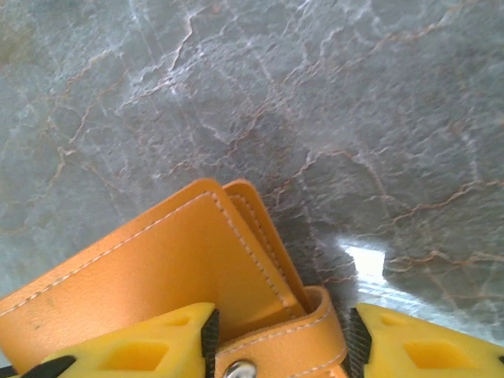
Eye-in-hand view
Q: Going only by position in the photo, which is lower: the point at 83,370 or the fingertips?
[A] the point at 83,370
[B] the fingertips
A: A
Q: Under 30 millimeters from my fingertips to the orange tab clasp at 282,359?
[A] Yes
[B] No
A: A
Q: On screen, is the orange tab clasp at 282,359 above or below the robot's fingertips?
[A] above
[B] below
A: B
